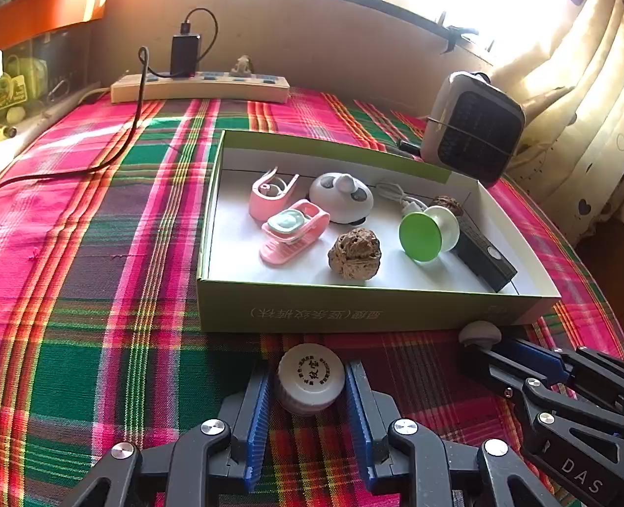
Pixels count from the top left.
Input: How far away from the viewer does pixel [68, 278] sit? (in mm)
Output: 127
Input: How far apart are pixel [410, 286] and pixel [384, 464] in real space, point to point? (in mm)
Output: 131
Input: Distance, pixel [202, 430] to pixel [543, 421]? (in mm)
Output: 117
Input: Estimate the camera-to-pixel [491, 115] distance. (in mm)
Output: 278
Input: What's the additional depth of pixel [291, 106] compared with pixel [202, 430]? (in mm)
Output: 319
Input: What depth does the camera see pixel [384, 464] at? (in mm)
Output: 62
